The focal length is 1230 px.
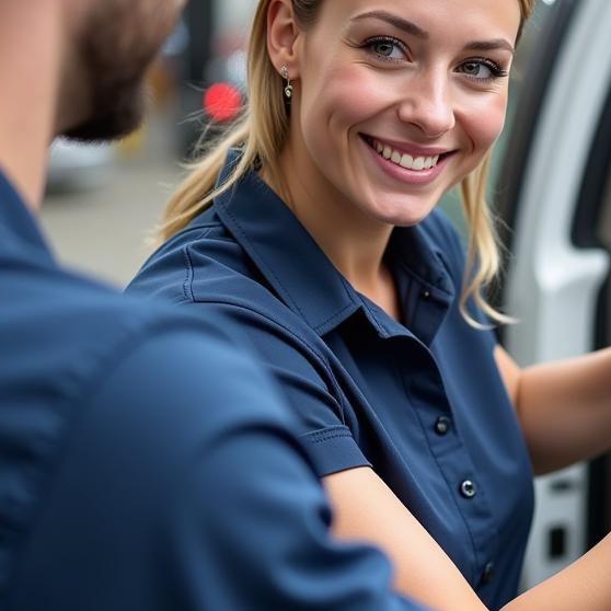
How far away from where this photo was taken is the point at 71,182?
11332mm

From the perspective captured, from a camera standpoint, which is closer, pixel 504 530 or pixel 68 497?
pixel 68 497

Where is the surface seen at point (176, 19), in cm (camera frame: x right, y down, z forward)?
(-10, -23, 98)

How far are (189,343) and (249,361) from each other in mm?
64

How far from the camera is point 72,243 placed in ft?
29.7

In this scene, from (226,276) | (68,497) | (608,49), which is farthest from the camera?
(608,49)

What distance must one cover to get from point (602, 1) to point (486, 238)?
2.08 ft

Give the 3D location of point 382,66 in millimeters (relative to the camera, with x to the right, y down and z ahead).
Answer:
(97, -300, 1529)

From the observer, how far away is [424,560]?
1297 millimetres

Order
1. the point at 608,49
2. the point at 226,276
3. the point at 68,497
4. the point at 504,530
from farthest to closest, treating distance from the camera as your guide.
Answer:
the point at 608,49
the point at 504,530
the point at 226,276
the point at 68,497

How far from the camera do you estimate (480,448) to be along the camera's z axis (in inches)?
66.5

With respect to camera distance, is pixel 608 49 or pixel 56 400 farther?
pixel 608 49

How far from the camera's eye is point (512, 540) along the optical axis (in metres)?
1.72

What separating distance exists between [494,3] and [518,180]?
0.94 meters

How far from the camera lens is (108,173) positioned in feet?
43.1

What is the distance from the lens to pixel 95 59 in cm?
92

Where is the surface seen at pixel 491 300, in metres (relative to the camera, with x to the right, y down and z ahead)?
(0.37, -0.01, 2.42)

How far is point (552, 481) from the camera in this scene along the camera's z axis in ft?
7.53

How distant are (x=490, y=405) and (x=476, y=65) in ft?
1.64

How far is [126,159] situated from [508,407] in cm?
1357

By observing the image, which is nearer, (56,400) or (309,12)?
(56,400)

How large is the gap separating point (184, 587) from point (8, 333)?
0.19 meters

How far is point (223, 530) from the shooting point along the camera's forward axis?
2.41 feet
